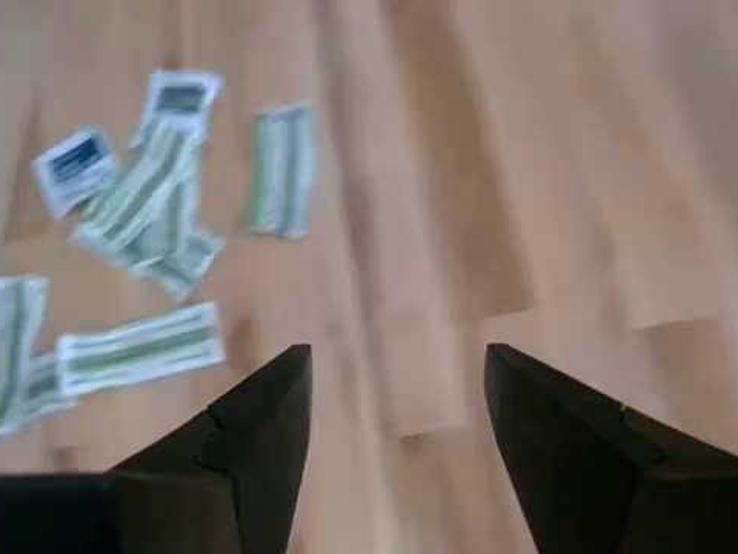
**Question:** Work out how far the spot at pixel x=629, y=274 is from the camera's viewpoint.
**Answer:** ~251 mm.

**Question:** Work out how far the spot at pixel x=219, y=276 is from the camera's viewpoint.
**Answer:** ~278 mm.

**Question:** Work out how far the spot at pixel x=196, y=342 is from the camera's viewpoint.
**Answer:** ~269 mm.

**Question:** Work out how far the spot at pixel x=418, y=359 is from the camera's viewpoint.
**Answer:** ~252 mm.

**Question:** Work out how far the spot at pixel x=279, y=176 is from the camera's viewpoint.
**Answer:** ~290 mm.

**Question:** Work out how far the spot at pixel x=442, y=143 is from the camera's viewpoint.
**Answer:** ~282 mm.

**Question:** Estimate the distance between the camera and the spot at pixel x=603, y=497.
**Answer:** ~65 mm.

